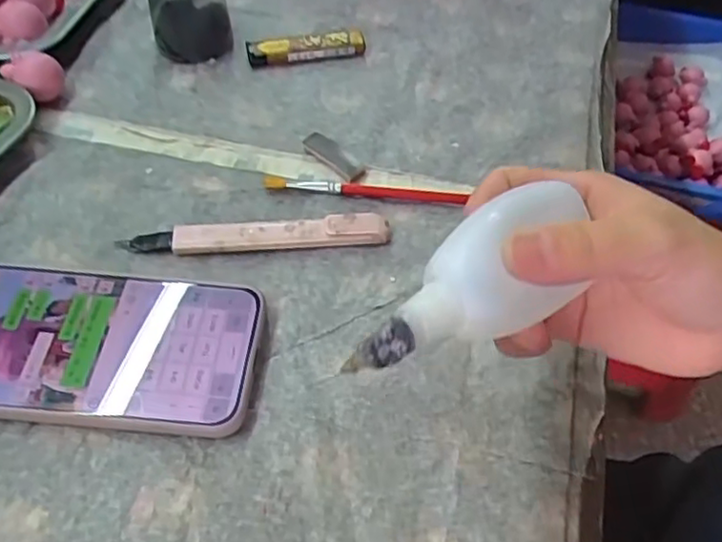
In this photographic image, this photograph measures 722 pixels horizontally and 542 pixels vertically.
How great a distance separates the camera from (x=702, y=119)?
882 millimetres

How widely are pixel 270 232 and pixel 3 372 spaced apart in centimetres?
13.9

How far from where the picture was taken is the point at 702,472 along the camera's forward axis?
386mm

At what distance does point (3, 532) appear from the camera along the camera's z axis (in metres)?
0.267

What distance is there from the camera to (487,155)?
0.406m

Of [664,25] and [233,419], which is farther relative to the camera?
[664,25]

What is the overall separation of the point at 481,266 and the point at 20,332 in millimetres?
222

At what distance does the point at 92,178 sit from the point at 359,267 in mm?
164

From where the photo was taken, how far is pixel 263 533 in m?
0.268

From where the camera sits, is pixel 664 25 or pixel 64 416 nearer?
pixel 64 416

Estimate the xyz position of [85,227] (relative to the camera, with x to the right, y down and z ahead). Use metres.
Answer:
(-0.149, -0.023, 0.364)

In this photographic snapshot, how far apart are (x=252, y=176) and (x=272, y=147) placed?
0.098 ft

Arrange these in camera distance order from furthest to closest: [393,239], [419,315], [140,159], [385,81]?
[385,81], [140,159], [393,239], [419,315]

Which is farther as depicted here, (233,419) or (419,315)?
(233,419)

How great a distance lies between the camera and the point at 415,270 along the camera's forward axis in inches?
13.73

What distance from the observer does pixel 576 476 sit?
0.286m

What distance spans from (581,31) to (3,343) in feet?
1.430

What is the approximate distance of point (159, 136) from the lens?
1.353 feet

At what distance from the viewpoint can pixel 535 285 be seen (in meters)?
0.209

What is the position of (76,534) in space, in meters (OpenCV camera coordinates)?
(-0.112, 0.104, 0.267)

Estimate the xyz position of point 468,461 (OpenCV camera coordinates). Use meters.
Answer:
(0.047, 0.082, 0.285)

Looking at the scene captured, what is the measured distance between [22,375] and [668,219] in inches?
10.68

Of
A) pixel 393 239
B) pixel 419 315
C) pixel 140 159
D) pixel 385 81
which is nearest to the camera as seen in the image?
pixel 419 315
